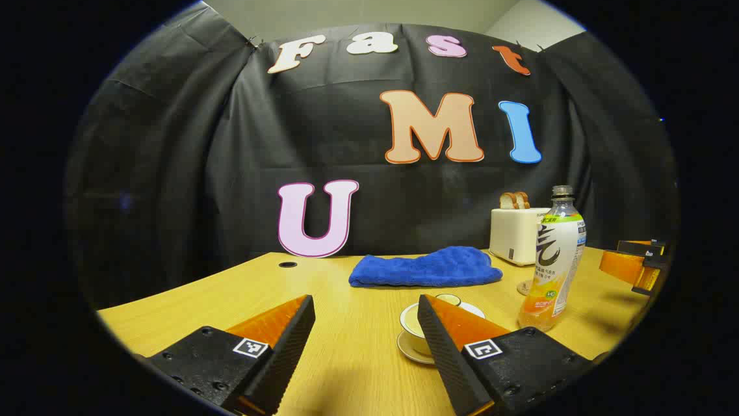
1. Is the point at (305, 261) nearer to the point the photo was taken from than the white toaster at (515, 234)? Yes or no?
no
2. Depth of the folded blue cloth at (426, 268) from the viewer in centimeters?
41.5 cm
3. Camera distance of the point at (286, 169) in centimeters?
68.9 cm
4. What's the z-distance of the point at (331, 277) from the camera in centimeters?
45.3 cm
